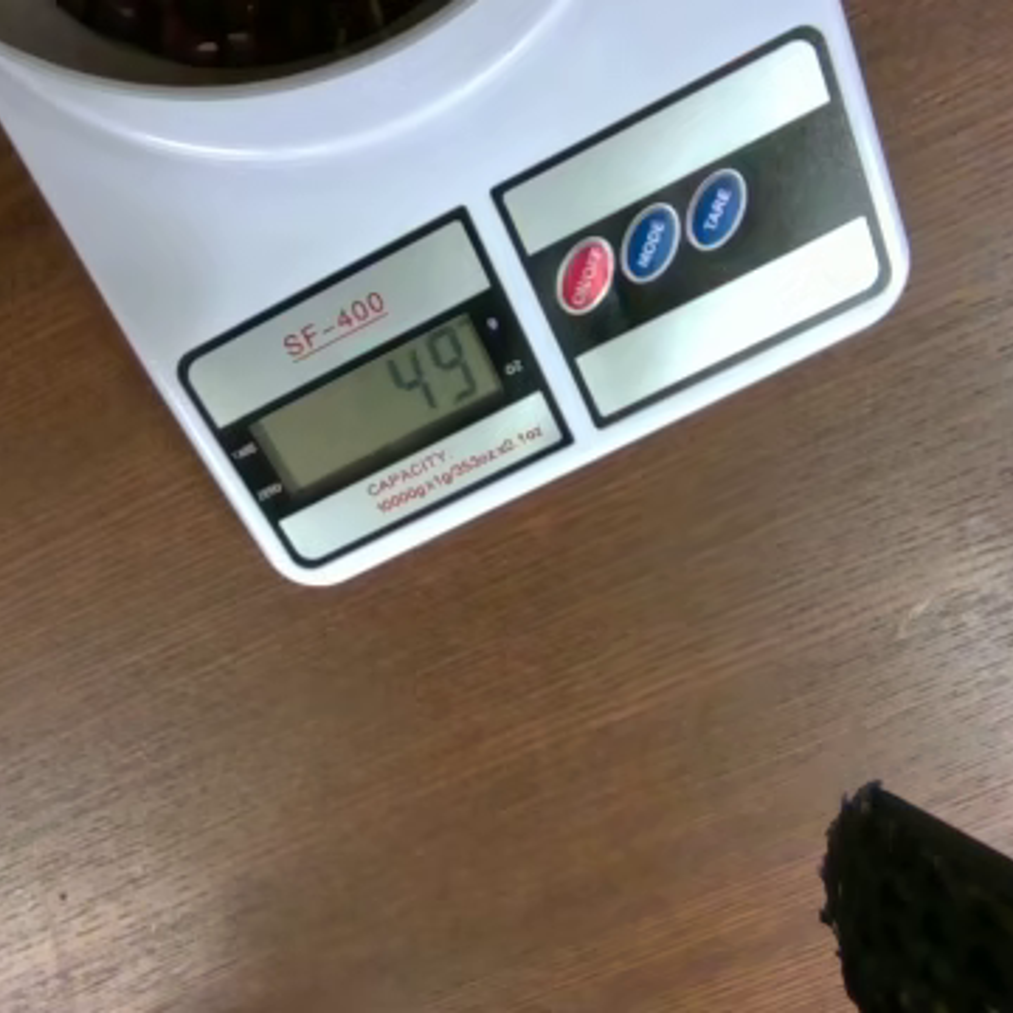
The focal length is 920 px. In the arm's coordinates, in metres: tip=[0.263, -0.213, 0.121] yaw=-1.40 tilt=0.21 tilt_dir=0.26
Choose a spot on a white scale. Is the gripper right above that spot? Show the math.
White scale: at (462, 249)
Going straight down, the gripper lands at: (424, 533)
Offset right in the picture: about 0.008 m
Offset up in the picture: about 0.062 m
Picture right, in the arm's axes = (cos(yaw), sin(yaw)) = (cos(-1.40), sin(-1.40)) = (0.170, -0.985)
Picture up, in the arm's axes = (-sin(yaw), cos(yaw)) = (0.985, 0.170)
Move = offset right * picture right + offset up * picture up = 0.008 * (0.170, -0.985) + 0.062 * (0.985, 0.170) = (0.062, 0.003) m
New position = tip + move = (0.263, -0.213) + (0.062, 0.003) = (0.325, -0.210) m
Length of the move = sqrt(0.062^2 + 0.003^2) = 0.062 m
Lined up (within 0.02 m)? 0.062 >= 0.02, so no
